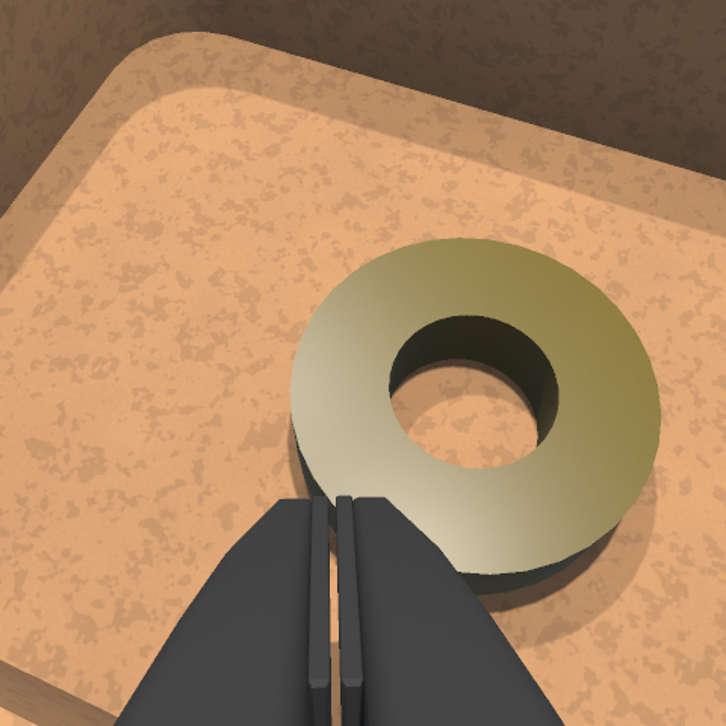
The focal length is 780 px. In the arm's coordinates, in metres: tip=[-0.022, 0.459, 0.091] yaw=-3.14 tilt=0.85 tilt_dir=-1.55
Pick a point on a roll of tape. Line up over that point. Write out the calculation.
Roll of tape: at (510, 335)
Spot straight below the gripper: (338, 595)
Offset right in the image ≈ 0.036 m
Offset up in the image ≈ 0.048 m
Image right, in the arm's axes = (cos(yaw), sin(yaw)) = (cos(-3.14), sin(-3.14)) = (-1.000, -0.002)
Image up, in the arm's axes = (-sin(yaw), cos(yaw)) = (0.002, -1.000)
Move = offset right × image right + offset up × image up = 0.036 × (-1.000, -0.002) + 0.048 × (0.002, -1.000) = (-0.036, -0.048) m
New position = tip + move = (-0.022, 0.459) + (-0.036, -0.048) = (-0.058, 0.411) m
Distance to move = √((-0.036)² + (-0.048)²) = 0.060 m
Already lined up (within 0.02 m)? 0.060 ≥ 0.02, so no
